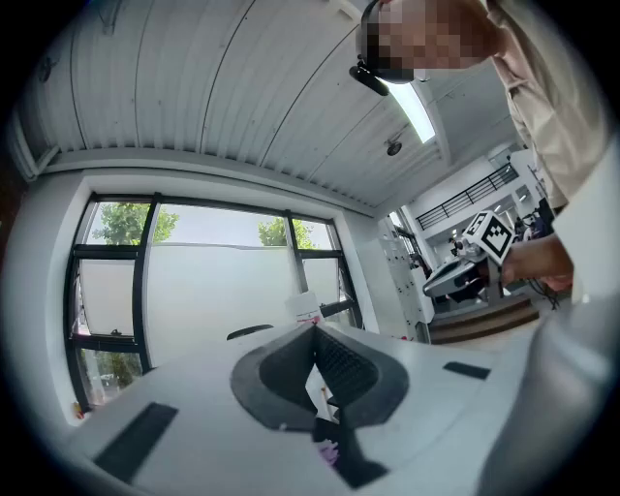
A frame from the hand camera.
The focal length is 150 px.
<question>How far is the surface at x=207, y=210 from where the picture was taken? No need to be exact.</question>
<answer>61 in.</answer>
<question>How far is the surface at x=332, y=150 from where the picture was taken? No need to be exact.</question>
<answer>66 in.</answer>
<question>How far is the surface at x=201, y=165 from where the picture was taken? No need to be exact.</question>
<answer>47 in.</answer>
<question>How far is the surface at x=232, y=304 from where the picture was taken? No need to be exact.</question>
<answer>52 in.</answer>
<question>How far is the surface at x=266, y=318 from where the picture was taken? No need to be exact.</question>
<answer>58 in.</answer>
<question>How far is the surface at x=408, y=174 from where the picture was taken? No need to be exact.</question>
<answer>91 in.</answer>
